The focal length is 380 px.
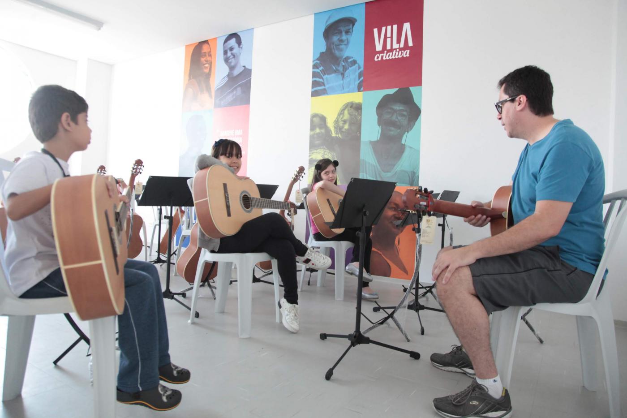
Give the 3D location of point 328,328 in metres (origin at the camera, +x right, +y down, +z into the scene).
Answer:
(0.10, 0.76, 2.42)

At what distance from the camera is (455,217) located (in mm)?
3844

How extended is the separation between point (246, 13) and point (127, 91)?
10.5 feet

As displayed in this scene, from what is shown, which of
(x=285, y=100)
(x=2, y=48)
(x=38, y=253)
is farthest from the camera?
(x=2, y=48)

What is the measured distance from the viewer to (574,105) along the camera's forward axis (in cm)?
325

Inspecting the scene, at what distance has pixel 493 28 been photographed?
361 centimetres

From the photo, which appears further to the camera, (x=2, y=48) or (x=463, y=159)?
(x=2, y=48)

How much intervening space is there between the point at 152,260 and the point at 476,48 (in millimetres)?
4571

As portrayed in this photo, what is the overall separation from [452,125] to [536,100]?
233 centimetres

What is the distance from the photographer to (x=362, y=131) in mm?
4281

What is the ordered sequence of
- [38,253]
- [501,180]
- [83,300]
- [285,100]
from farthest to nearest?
1. [285,100]
2. [501,180]
3. [38,253]
4. [83,300]

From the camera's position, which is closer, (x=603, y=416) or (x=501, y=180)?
(x=603, y=416)

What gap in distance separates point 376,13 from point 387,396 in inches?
158

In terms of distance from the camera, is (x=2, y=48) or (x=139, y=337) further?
(x=2, y=48)

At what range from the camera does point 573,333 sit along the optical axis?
2.51 metres

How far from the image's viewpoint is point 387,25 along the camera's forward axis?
416 cm

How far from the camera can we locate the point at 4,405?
1.39 metres

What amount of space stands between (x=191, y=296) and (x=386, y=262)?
2.06 meters

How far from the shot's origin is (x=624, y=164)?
2834 millimetres

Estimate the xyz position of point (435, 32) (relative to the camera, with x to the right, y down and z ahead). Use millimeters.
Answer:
(1247, -1804, 3891)

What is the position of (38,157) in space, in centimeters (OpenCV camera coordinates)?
(-86, -16, 119)

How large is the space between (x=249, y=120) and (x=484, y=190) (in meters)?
3.14

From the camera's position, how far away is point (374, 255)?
13.8ft
